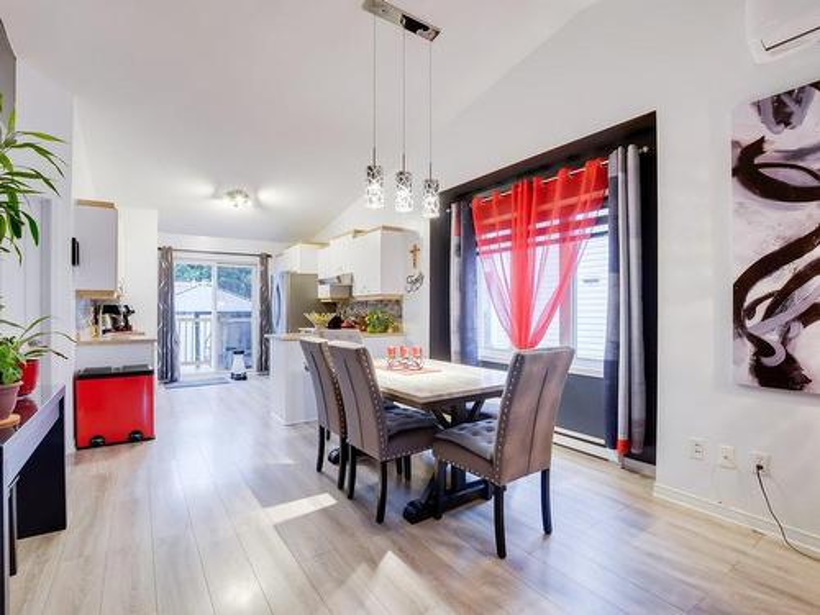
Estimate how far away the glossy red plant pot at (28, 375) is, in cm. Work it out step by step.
Edge pixels: (32, 358), (27, 395)
Real size ≈ 16.0 cm
Apparent size = √((32 − 27)² + (395 − 358)²) = 37 px
Focal length ≈ 430 px
Depth = focal length × real size / apparent size = 430 × 16.0 / 37 = 185.9 cm
